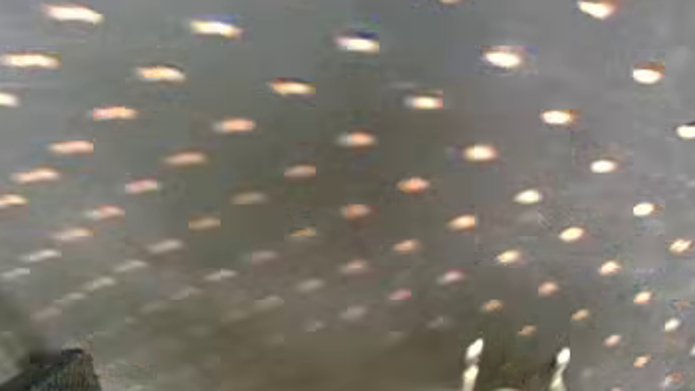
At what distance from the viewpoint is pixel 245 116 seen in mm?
132

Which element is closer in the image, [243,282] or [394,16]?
[394,16]

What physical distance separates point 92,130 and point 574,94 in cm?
10.0

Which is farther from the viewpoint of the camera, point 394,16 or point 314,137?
point 314,137

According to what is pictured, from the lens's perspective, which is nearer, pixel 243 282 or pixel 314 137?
pixel 314 137

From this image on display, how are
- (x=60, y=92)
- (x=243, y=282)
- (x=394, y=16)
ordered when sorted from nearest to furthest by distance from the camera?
(x=394, y=16)
(x=60, y=92)
(x=243, y=282)

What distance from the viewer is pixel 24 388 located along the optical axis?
9.1 cm

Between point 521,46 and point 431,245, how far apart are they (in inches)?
2.48

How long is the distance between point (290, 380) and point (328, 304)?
2.51 inches

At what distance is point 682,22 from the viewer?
0.328 feet

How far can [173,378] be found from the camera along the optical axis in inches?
9.98

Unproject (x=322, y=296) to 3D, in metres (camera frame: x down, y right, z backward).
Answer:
(0.029, -0.007, -0.187)

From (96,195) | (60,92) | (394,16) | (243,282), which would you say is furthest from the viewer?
(243,282)

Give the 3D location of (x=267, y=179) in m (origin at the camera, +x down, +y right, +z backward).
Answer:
(-0.004, -0.018, -0.147)

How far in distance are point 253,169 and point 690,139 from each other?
9.1 centimetres

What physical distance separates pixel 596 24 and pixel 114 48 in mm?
87

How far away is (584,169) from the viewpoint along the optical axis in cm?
12.9

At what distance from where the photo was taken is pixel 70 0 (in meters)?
0.115

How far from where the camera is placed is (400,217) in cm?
15.2

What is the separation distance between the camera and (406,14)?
106 millimetres

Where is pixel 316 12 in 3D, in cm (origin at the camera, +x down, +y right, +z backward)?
(-3.1, -0.5, -10.9)

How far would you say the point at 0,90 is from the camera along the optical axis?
5.31 inches

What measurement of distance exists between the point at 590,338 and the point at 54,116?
15.2 centimetres
